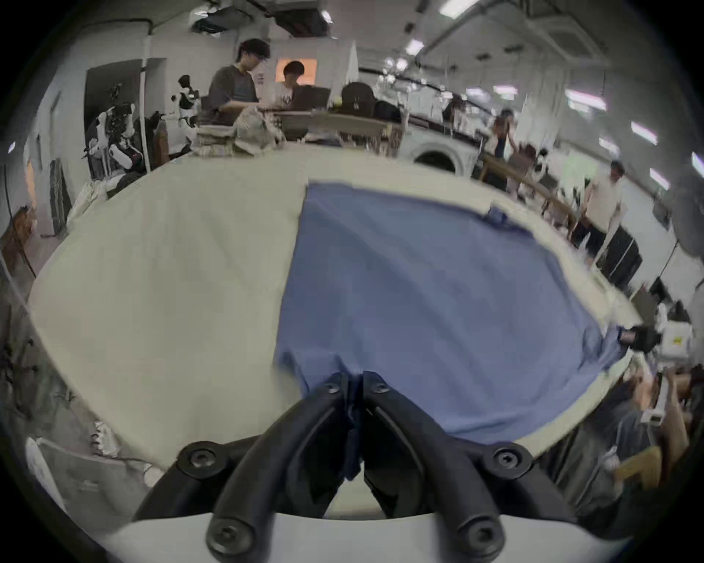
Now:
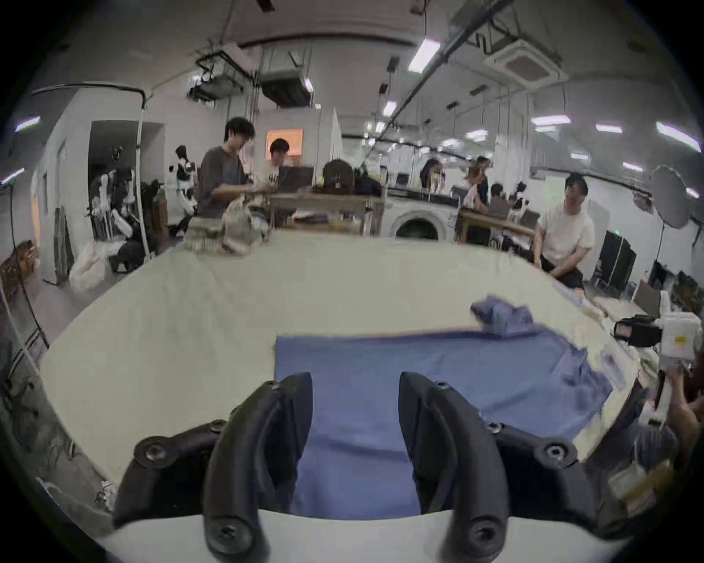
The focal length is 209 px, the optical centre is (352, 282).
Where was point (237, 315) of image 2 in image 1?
[250, 196]
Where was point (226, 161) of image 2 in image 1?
[238, 77]
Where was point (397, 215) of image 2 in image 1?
[415, 145]
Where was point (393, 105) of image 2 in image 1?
[418, 45]
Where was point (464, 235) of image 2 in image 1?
[481, 177]
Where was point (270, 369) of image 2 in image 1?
[287, 239]
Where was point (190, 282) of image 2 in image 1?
[197, 177]
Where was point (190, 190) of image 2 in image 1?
[194, 117]
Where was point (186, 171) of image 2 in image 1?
[189, 100]
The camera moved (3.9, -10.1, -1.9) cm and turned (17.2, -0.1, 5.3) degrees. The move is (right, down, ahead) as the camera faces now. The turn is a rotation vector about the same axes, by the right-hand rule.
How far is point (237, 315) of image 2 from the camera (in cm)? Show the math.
Match in image 1: (250, 196)
Lens distortion: too large to triangulate
Depth ~ 38.2 cm
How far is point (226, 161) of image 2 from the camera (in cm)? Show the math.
Match in image 1: (238, 77)
Lens distortion: too large to triangulate
Depth ~ 124.5 cm
